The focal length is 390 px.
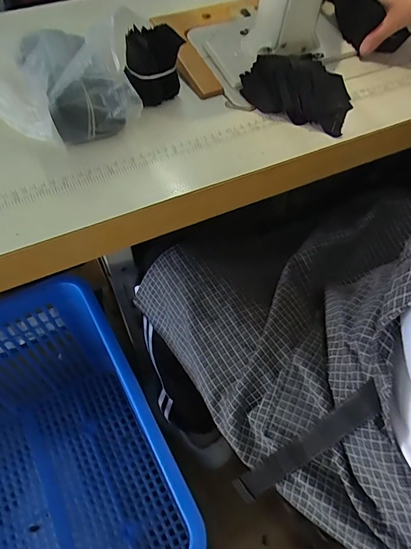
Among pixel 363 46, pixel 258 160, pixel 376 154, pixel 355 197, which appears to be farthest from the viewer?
pixel 355 197

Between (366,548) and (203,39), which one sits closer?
(366,548)

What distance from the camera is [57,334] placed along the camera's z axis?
66.3cm

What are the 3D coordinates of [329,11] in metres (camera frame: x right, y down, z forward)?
(0.192, -0.406, 0.604)

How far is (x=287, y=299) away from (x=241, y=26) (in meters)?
0.407

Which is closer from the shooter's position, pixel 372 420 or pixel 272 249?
pixel 372 420

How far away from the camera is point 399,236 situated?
597mm

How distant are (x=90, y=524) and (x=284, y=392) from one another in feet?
1.542

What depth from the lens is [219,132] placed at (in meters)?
0.466

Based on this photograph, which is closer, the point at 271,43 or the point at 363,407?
the point at 363,407

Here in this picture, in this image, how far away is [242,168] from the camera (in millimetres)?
427

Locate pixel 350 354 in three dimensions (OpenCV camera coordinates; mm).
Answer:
(139, 77, 376)

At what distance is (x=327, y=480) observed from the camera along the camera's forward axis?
1.224 ft

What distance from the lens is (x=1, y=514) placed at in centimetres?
66.4

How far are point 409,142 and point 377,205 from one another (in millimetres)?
122

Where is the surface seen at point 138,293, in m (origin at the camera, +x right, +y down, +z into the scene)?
(-0.095, 0.026, 0.551)

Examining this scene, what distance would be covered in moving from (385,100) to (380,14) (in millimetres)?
122

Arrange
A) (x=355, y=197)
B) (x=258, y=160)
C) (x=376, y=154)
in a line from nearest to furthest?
(x=258, y=160) → (x=376, y=154) → (x=355, y=197)

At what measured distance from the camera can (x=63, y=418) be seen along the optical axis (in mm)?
746

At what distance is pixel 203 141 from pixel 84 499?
0.614 m

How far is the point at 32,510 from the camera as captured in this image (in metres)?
0.667

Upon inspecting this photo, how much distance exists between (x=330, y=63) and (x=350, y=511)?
548 mm

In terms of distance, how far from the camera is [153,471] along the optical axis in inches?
27.03
